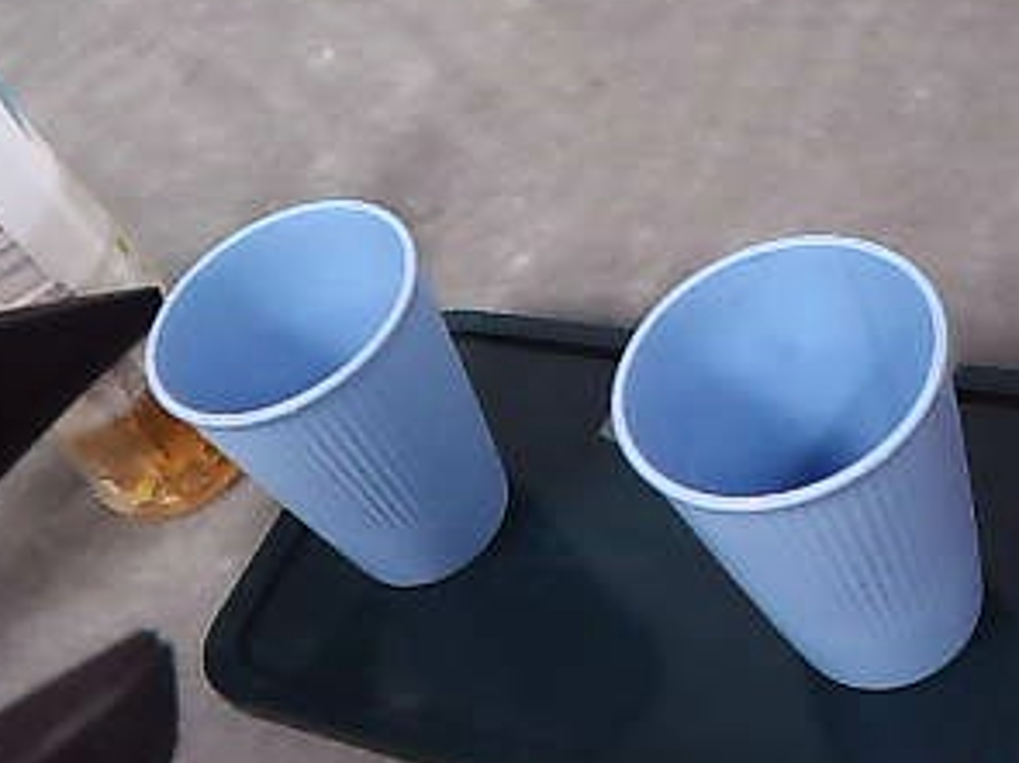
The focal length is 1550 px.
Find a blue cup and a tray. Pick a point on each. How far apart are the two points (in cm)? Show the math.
Blue cup: pixel (298, 343), depth ≈ 48.0 cm
Tray: pixel (588, 668), depth ≈ 45.3 cm
Difference in the image plane ≈ 13.1 cm
Depth difference = 48.0 − 45.3 = 2.7 cm
Total distance = √(difference in the image plane² + depth difference²) = √(13.1² + 2.7²) = 13.4 cm
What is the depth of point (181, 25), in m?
0.782
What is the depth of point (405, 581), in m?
0.491
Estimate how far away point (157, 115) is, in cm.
73.5
